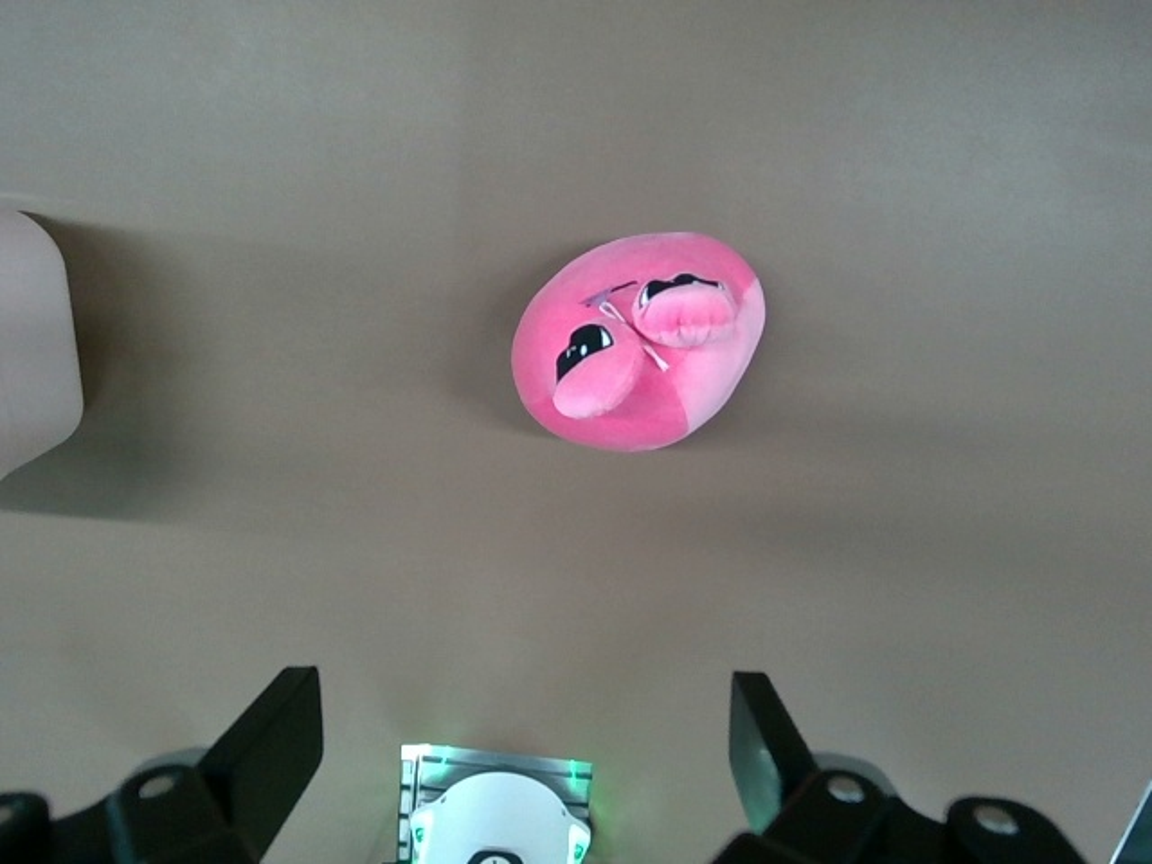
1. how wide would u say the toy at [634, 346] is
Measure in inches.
7.0 inches
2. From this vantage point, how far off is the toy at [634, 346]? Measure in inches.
15.2 inches
